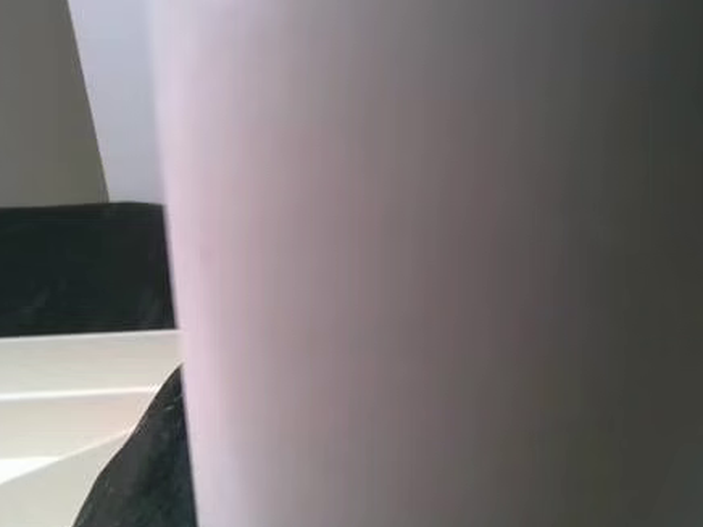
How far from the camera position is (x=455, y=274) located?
5.5 centimetres

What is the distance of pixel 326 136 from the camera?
0.057 m

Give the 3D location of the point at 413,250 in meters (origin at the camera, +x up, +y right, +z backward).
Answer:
(0.001, 0.005, -0.056)

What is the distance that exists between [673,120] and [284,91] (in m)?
0.032

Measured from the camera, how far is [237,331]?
6.6 centimetres

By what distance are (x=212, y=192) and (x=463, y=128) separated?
2.7 cm

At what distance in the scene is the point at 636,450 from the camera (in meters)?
0.060

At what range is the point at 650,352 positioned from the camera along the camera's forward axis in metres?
0.056

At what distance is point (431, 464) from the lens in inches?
2.37

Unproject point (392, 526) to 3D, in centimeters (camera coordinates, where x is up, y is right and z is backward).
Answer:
(-2.6, 0.4, -6.3)

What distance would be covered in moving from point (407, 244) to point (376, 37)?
0.056 feet

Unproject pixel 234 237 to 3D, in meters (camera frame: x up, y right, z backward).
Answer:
(0.003, -0.012, -0.064)

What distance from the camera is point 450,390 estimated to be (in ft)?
0.190

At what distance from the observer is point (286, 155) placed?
0.059 metres

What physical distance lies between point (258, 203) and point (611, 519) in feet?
0.149

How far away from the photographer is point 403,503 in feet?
0.203

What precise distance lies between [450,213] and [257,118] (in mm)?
20
